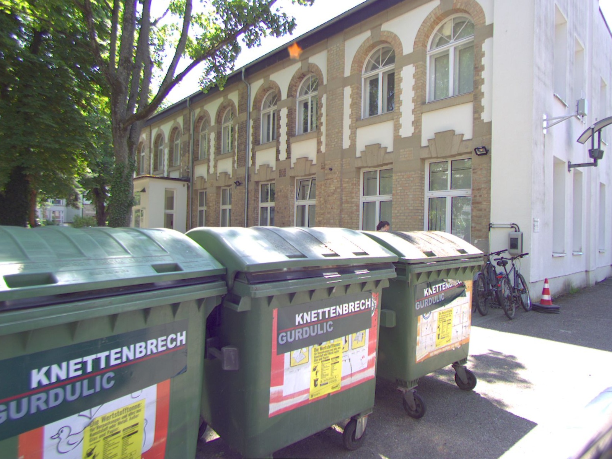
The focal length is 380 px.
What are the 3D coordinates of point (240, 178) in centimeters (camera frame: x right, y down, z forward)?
(-270, -203, 1547)

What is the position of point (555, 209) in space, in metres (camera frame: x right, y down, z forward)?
(6.40, -0.50, 10.17)

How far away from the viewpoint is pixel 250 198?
15123 mm

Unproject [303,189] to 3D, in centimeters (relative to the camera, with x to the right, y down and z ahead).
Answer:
(-9, -145, 1434)

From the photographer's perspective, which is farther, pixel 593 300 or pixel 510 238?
pixel 593 300

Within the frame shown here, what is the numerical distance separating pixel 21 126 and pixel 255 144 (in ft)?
25.5

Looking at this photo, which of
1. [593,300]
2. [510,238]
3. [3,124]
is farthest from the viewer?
[3,124]

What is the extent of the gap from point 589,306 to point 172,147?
62.9ft

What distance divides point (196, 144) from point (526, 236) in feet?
49.3

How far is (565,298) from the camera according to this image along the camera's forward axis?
354 inches

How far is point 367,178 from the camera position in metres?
11.9

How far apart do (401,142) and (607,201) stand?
355 inches

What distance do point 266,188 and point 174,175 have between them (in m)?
7.26

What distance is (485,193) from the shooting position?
884cm

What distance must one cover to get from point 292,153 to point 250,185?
256 cm

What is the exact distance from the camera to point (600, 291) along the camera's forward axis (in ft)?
34.5

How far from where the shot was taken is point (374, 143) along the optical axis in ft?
35.6

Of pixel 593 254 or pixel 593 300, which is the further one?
pixel 593 254

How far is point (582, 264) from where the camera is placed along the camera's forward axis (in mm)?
11195

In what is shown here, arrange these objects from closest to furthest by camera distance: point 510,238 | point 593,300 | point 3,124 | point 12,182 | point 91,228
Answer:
point 91,228
point 510,238
point 593,300
point 3,124
point 12,182

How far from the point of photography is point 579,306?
811cm

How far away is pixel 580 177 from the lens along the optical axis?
11.5 metres

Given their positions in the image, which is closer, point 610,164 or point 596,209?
point 596,209
